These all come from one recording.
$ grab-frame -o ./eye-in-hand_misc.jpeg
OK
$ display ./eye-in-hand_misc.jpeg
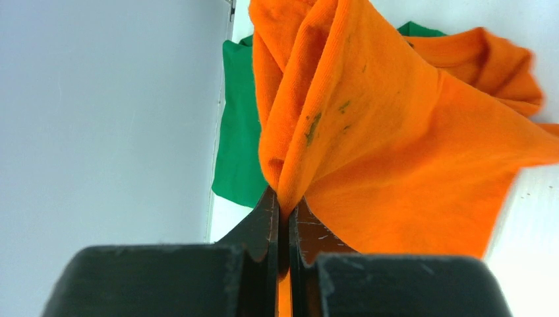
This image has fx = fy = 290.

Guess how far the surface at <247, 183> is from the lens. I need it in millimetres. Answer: 354 millimetres
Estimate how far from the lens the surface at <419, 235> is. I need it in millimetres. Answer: 232 millimetres
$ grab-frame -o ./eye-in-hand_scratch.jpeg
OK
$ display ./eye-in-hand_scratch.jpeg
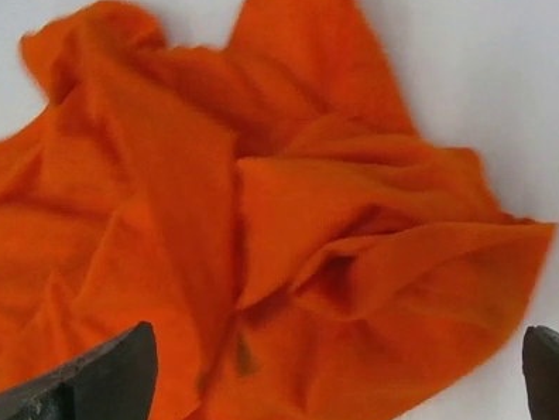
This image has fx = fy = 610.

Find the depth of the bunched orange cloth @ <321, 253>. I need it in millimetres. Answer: 276 millimetres
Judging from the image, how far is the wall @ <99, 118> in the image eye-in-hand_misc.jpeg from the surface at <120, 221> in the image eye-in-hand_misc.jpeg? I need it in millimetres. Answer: 143 millimetres
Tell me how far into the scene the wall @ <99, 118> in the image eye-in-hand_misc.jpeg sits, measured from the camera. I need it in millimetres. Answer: 344 millimetres
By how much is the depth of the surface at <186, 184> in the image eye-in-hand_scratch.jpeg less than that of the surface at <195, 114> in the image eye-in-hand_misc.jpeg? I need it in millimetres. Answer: 152 millimetres
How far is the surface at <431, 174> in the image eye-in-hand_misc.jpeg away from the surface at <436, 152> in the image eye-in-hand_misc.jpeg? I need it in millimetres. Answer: 18 millimetres
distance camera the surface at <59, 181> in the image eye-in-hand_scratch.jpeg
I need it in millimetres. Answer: 346 millimetres
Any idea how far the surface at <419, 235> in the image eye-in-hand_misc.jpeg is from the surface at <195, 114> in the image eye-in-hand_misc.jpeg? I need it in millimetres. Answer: 360 millimetres
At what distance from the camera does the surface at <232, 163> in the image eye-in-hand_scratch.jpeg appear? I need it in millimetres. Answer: 304 millimetres
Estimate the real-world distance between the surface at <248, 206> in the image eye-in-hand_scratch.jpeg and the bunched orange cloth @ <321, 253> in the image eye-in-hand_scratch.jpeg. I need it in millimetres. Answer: 45 millimetres
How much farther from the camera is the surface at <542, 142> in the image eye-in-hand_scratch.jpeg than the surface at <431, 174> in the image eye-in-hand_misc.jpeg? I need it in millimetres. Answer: 66 millimetres
